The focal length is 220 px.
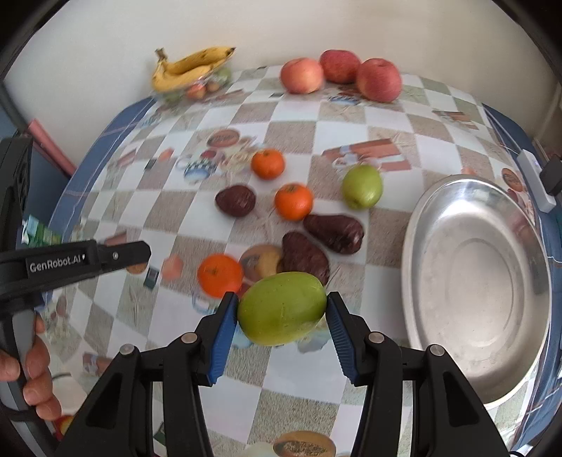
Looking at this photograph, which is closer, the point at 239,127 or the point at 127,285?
the point at 127,285

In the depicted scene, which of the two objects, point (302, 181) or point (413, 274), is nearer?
point (413, 274)

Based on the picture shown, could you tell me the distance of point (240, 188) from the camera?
0.197 meters

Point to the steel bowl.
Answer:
[477,281]

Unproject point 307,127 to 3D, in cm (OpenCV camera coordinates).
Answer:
(3.5, -14.5, 24.6)

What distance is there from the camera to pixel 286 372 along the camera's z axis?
149 mm

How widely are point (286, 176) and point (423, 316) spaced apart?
19.2 cm

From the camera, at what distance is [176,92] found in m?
0.328

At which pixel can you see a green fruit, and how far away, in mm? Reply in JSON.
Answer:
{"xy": [281, 308], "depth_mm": 97}

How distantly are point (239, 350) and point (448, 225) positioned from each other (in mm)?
232

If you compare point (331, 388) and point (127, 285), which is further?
point (127, 285)

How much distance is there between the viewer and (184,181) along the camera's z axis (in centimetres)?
25.4

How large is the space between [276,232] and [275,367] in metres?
0.120

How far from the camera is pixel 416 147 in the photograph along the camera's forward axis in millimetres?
205

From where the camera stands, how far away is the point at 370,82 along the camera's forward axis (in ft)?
0.754

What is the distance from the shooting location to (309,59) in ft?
0.810

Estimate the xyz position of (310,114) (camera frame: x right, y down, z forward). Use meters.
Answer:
(0.041, -0.173, 0.255)

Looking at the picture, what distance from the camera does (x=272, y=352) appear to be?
158mm

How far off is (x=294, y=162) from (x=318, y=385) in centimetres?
22.0
